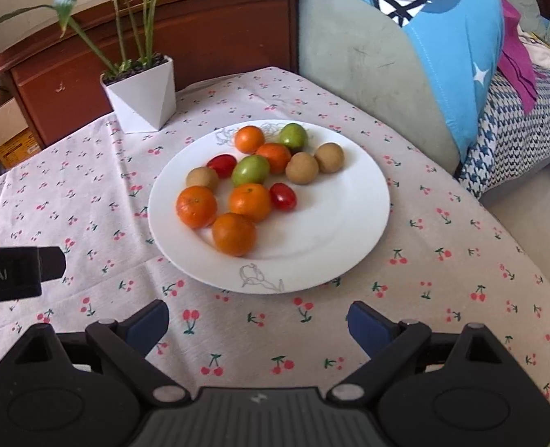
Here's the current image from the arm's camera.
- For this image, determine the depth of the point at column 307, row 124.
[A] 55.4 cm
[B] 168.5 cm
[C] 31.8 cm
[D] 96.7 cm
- C
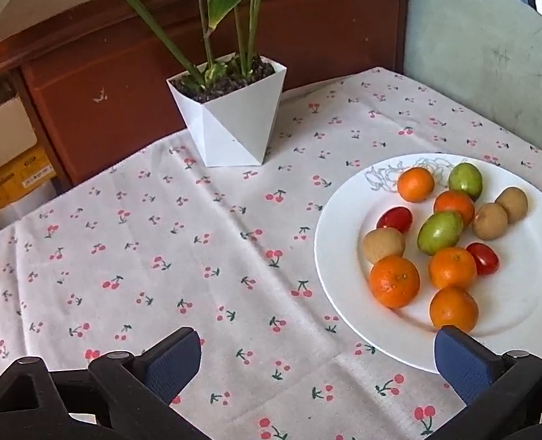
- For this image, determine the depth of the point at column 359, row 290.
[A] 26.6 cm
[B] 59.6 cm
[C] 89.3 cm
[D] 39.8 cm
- A
